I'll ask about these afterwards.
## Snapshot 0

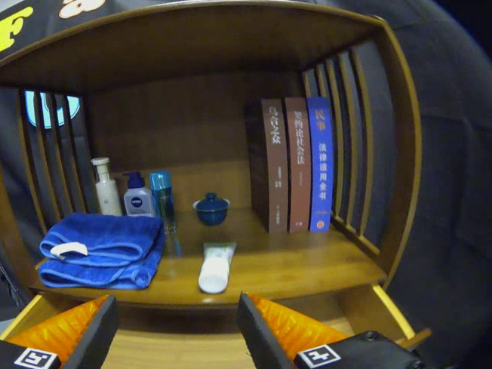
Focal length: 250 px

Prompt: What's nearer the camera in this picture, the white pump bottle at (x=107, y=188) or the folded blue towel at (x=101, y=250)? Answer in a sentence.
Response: In this photo, of the white pump bottle at (x=107, y=188) and the folded blue towel at (x=101, y=250), the one closer to the camera is the folded blue towel.

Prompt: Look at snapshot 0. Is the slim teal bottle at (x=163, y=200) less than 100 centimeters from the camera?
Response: yep

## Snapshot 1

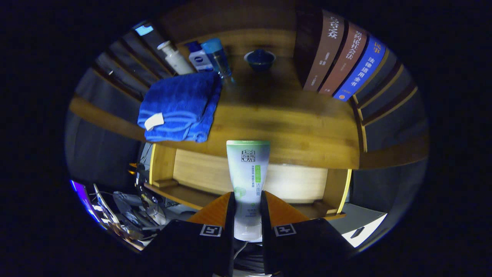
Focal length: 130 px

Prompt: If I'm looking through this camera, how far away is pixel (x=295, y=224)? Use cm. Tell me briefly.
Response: The depth at pixel (x=295, y=224) is 6.3 centimeters.

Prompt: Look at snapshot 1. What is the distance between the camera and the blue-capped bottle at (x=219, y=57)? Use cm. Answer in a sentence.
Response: In camera coordinates, the blue-capped bottle at (x=219, y=57) has a depth of 20.2 centimeters.

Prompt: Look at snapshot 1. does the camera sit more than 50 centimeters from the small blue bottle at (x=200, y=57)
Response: nope

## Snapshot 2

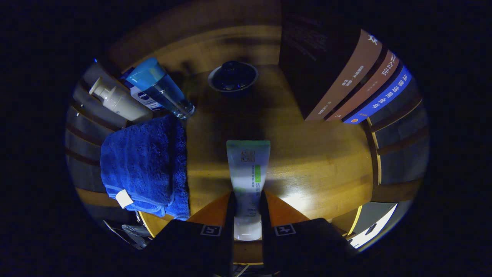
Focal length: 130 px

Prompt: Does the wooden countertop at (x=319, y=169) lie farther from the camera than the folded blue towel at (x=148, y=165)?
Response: yep

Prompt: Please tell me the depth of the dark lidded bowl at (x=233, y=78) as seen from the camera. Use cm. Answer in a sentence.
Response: The depth at the dark lidded bowl at (x=233, y=78) is 15.8 centimeters.

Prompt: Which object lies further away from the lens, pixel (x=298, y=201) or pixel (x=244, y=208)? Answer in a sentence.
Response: Comparing pixel (x=298, y=201) with pixel (x=244, y=208), the object at greater depth is pixel (x=298, y=201).

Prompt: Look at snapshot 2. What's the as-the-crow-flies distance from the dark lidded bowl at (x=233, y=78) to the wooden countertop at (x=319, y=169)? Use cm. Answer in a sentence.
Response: The real-world distance between the dark lidded bowl at (x=233, y=78) and the wooden countertop at (x=319, y=169) is approximately 19.8 centimeters.

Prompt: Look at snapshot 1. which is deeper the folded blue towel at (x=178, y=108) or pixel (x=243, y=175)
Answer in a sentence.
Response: Of the two, the folded blue towel at (x=178, y=108) and pixel (x=243, y=175), the farther is the folded blue towel at (x=178, y=108).

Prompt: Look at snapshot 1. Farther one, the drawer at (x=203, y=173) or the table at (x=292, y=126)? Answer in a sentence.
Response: Out of the drawer at (x=203, y=173) and the table at (x=292, y=126), the one further from the camera is the drawer.

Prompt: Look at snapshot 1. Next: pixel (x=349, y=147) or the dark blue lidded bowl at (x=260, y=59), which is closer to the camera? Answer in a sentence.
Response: Between pixel (x=349, y=147) and the dark blue lidded bowl at (x=260, y=59), the one that comes first in depth is pixel (x=349, y=147).

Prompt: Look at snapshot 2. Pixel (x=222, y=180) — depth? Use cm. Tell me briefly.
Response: The camera sees pixel (x=222, y=180) at a depth of 17.0 centimeters.

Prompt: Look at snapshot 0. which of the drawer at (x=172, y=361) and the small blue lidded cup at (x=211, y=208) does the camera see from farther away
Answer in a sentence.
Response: Comparing how far the drawer at (x=172, y=361) and the small blue lidded cup at (x=211, y=208) are from the camera, the farther is the small blue lidded cup.

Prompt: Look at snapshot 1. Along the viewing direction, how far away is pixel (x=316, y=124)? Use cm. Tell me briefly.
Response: Pixel (x=316, y=124) has a depth from the camera of 23.2 centimeters.

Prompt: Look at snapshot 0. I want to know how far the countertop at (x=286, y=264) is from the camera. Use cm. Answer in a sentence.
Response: The countertop at (x=286, y=264) lies at roughly 34.6 centimeters from the camera.

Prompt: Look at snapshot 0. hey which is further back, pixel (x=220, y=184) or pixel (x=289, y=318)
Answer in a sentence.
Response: In terms of distance to the camera, between pixel (x=220, y=184) and pixel (x=289, y=318) the larger belongs to pixel (x=220, y=184).

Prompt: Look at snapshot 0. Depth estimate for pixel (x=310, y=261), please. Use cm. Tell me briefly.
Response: The range from the camera to pixel (x=310, y=261) is 34.6 centimeters.

